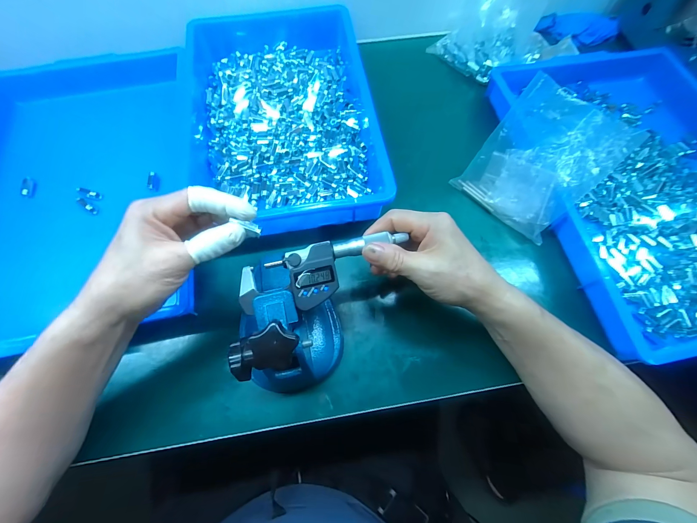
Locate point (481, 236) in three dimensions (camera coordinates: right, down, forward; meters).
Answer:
(0.172, -0.033, 0.388)

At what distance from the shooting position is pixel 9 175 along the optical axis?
1.402 feet

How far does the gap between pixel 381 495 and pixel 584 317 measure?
15.02 inches

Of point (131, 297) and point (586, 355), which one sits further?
point (586, 355)

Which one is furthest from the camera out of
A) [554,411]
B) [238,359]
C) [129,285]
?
[554,411]

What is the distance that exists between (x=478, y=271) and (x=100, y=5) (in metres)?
0.667

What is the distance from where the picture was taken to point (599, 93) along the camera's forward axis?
468mm

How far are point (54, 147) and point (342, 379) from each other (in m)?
0.570

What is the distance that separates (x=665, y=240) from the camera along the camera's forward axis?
37.0 centimetres

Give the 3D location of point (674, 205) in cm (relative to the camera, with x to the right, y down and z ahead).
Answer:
(41.2, -7.0, 37.9)

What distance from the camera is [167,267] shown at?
229 millimetres

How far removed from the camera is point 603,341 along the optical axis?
1.119 ft

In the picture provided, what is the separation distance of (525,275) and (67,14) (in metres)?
0.772

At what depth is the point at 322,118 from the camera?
419mm

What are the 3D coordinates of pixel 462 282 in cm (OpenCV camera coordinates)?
(9.9, 1.8, 26.0)

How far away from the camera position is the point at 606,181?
1.308ft

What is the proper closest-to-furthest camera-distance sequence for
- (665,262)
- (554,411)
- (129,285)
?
(129,285)
(554,411)
(665,262)

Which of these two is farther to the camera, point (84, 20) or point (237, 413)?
point (84, 20)

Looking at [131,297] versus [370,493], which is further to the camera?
[370,493]

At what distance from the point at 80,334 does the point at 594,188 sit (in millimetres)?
576

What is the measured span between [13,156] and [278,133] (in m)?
0.394

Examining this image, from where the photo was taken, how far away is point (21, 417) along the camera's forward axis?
0.219 metres

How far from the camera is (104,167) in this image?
51.3 cm
